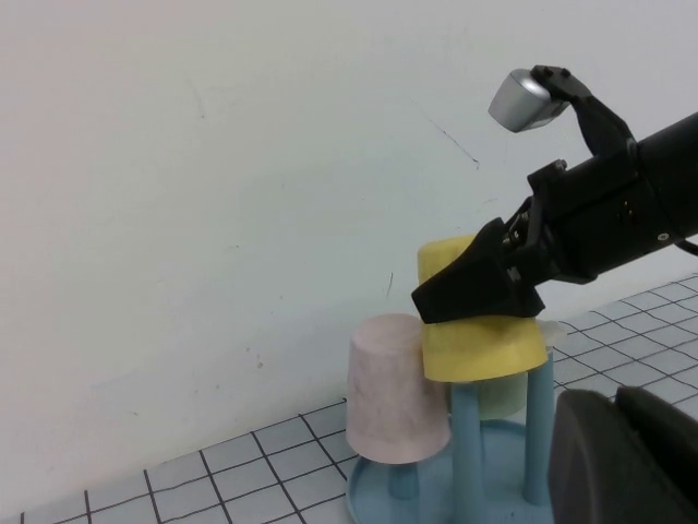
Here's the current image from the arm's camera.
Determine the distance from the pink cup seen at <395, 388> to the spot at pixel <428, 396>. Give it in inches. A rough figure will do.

around 1 inch

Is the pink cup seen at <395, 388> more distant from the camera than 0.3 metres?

yep

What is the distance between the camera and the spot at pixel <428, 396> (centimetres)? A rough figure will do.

around 43 centimetres

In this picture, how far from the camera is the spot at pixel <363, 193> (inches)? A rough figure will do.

around 23 inches

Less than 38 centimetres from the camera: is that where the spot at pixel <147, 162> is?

nope

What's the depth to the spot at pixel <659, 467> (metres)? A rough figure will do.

around 0.09 metres

